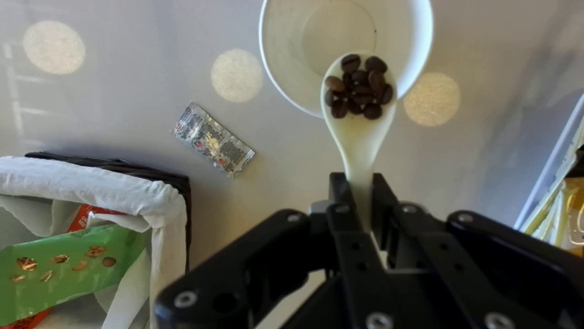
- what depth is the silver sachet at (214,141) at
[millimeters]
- That's 312 mm.
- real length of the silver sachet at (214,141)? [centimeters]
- I make the silver sachet at (214,141) about 7.6 cm.
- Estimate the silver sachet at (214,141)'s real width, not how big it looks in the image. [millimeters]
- Approximately 33 mm.
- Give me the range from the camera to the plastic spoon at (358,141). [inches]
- Depth: 6.2 in.
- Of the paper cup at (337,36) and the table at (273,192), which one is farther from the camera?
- The table sits farther back.
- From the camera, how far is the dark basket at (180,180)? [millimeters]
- I'd estimate 309 mm.
